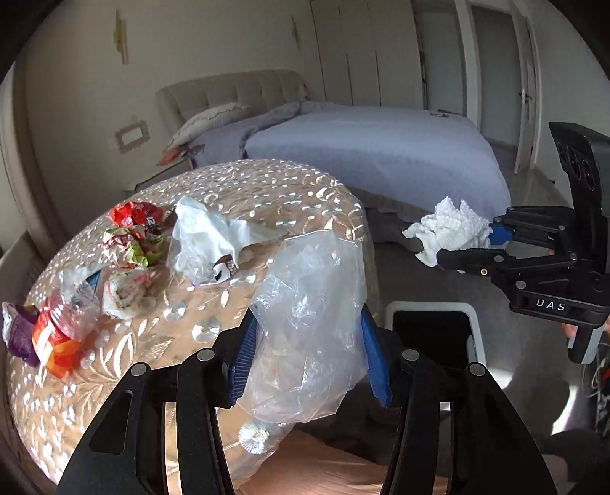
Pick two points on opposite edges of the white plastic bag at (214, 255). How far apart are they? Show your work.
Physical size ≈ 6.7 cm
Endpoints: (204, 284), (229, 218)
Apparent size = sqrt((229 - 204)^2 + (284 - 218)^2) = 71 px
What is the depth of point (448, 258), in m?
0.145
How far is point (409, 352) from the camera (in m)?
0.075
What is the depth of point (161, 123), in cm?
139.4
